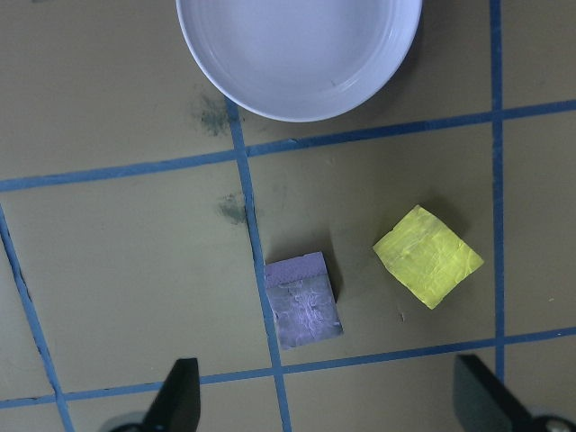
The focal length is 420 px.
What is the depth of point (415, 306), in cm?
43.5
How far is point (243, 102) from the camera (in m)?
0.356
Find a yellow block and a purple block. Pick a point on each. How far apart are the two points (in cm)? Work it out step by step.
Yellow block: pixel (427, 256), depth ~ 35.9 cm
Purple block: pixel (303, 307), depth ~ 37.0 cm
Gap in the image plane ~ 11.6 cm
Depth gap = 37.0 - 35.9 = 1.1 cm
Straight-line distance = sqrt(gap in the image plane**2 + depth gap**2) = sqrt(11.6**2 + 1.1**2) = 11.7 cm
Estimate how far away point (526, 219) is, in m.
0.412
